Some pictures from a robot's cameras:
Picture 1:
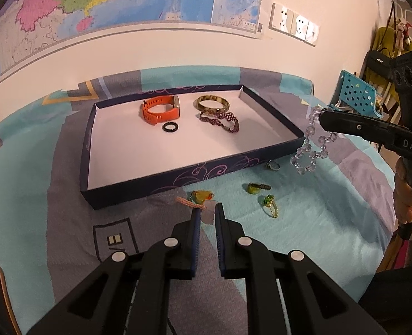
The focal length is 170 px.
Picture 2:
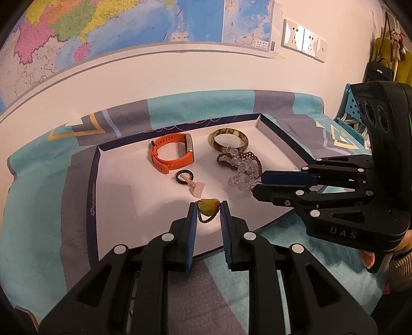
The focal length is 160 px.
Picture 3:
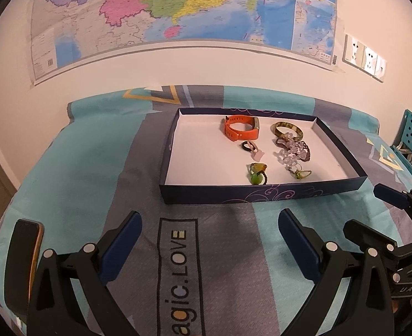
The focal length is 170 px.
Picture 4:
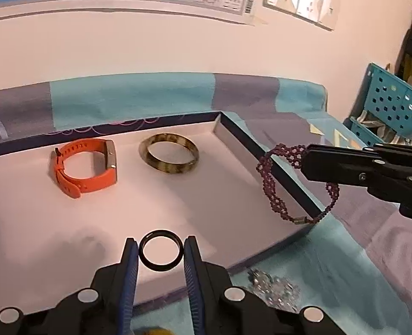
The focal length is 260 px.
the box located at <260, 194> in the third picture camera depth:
17 centimetres
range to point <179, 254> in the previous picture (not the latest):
14 centimetres
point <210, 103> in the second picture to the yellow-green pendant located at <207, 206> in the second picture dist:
26 centimetres
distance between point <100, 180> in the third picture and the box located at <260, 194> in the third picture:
21 centimetres
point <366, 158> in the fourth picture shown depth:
13 centimetres
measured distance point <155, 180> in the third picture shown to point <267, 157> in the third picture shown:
16 centimetres
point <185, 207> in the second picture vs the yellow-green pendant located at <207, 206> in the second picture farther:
point <185, 207> in the second picture
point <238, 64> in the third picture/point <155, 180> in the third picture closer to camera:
point <155, 180> in the third picture
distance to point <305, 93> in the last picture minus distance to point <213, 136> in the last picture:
23 centimetres
